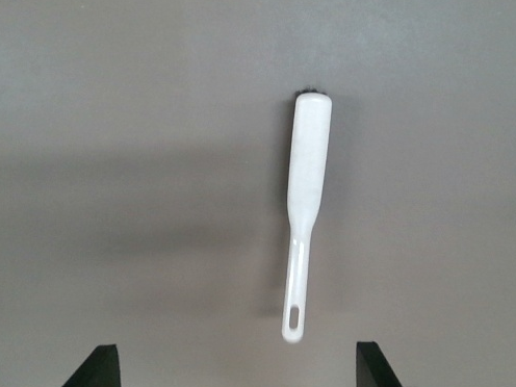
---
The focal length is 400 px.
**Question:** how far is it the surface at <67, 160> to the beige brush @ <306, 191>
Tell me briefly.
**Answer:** 11.6 in

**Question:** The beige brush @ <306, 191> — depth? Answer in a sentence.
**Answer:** It's roughly 17.8 in from the lens.

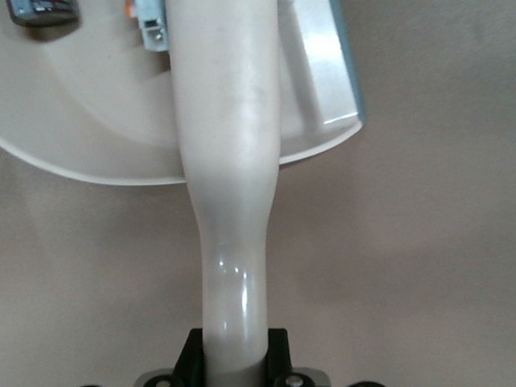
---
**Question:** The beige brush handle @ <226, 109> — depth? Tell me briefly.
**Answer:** Looks like 5.8 in.

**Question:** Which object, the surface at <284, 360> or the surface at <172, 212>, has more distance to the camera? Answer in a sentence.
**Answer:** The surface at <172, 212> is farther.

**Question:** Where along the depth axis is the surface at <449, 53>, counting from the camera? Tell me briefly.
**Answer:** Maybe 6.8 in.

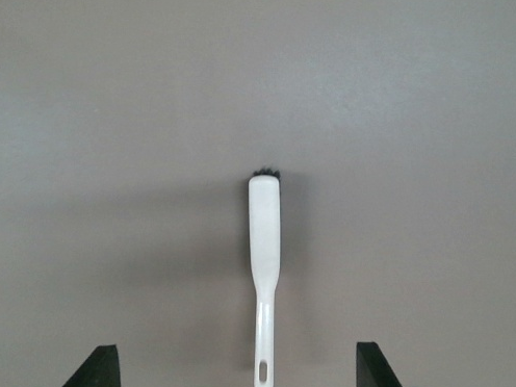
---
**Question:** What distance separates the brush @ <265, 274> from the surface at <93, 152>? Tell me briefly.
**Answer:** Just about 11.4 in.

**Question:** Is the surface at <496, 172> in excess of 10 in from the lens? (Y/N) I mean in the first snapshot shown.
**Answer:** Y

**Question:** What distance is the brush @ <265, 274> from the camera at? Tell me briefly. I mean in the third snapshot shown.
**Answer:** Somewhere near 21.0 in.

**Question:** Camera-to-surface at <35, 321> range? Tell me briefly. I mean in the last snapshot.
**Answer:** 24.0 in from the camera.

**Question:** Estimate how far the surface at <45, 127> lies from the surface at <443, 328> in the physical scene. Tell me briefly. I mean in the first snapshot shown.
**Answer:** 22.9 in

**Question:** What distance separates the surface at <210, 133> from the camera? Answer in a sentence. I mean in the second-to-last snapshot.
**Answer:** It's 5.8 in away.

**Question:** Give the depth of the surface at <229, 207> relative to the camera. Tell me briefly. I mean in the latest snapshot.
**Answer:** 22.1 in from the camera.

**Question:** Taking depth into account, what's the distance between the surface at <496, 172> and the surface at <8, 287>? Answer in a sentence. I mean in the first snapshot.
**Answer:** I'd say 25.8 in.

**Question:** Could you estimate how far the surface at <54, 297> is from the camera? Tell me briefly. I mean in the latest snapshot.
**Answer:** Somewhere near 23.6 in.

